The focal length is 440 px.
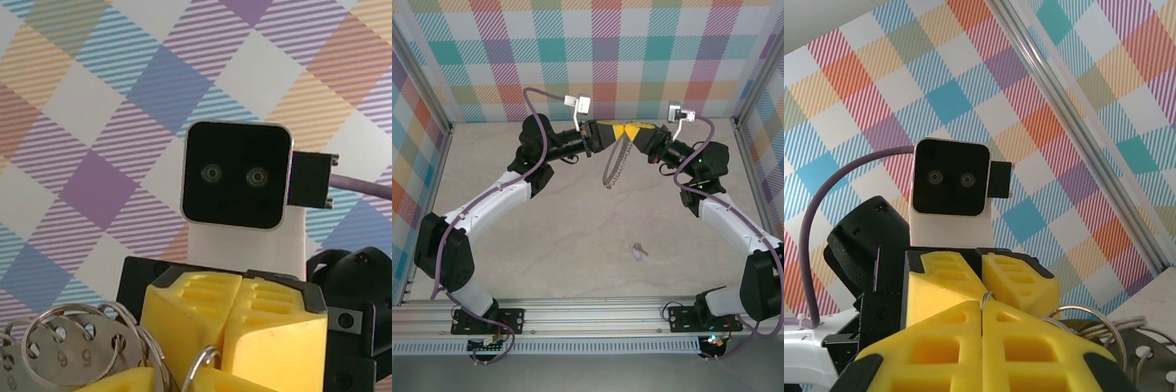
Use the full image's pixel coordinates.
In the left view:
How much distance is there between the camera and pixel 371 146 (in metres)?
0.633

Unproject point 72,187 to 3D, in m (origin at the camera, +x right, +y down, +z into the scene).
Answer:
(-0.183, -0.012, 0.647)

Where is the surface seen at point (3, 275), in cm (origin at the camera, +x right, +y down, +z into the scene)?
(-30.0, 12.4, 66.7)

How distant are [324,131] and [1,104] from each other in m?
0.462

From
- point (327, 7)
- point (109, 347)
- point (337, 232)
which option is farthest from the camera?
point (337, 232)

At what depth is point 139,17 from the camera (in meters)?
0.613

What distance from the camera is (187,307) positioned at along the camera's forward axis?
0.107m

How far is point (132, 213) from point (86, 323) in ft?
1.817

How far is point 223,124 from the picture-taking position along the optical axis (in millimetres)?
175

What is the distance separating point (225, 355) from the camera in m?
0.090

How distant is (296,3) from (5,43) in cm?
40.4

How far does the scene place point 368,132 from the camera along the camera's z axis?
24.79 inches

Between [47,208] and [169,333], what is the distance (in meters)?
0.590

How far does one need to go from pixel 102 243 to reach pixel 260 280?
1.766 ft

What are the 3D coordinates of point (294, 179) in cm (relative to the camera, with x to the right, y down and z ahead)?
(3.9, -0.6, 17.9)

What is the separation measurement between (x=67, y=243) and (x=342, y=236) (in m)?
0.409

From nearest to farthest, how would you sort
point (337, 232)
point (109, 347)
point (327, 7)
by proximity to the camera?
1. point (109, 347)
2. point (327, 7)
3. point (337, 232)

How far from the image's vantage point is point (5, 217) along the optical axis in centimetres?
65.4

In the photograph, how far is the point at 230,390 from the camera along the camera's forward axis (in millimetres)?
77

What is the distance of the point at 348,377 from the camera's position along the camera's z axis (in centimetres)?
16.0

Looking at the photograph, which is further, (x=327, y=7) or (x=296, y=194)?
(x=327, y=7)

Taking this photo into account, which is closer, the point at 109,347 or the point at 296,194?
the point at 109,347
